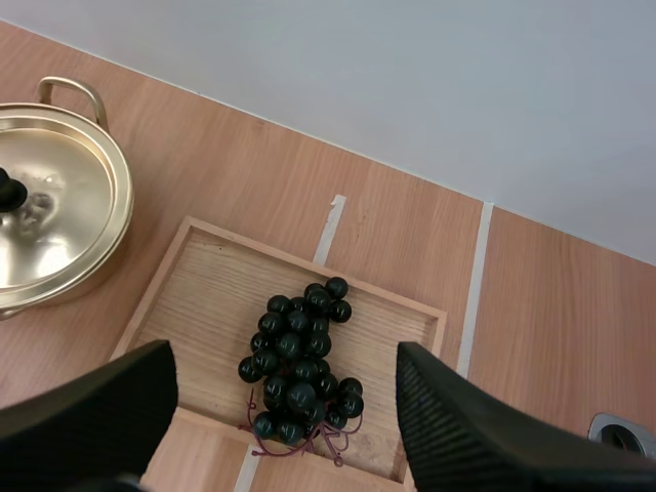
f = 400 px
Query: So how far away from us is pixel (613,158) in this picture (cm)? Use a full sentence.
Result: Pixel (613,158) is at a depth of 35.2 cm.
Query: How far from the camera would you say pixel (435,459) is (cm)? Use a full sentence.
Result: The estimated depth of pixel (435,459) from the camera is 8.3 cm.
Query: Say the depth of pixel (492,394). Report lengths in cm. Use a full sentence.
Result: The camera depth at pixel (492,394) is 38.1 cm.
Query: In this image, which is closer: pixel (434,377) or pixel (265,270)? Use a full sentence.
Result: Pixel (434,377) and pixel (265,270) differ in depth, and the closer of them is pixel (434,377).
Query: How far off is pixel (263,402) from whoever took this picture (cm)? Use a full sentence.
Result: Along the camera's viewing axis, pixel (263,402) is 30.3 cm out.
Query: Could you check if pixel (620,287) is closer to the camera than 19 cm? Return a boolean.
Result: False
